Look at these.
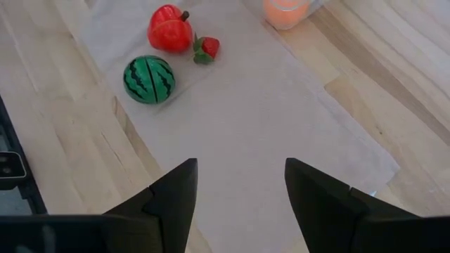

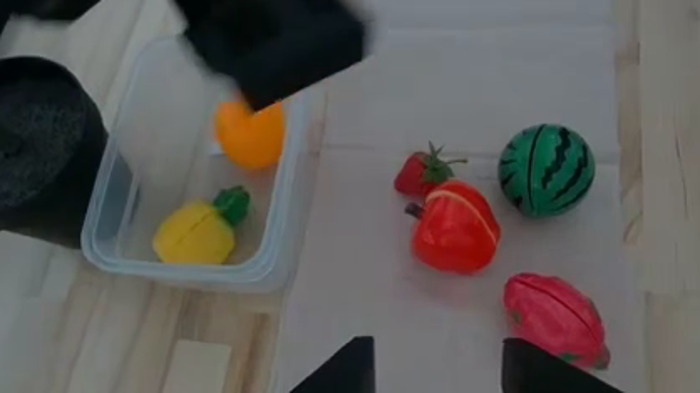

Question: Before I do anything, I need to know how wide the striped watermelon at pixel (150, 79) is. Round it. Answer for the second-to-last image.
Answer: roughly 6 cm

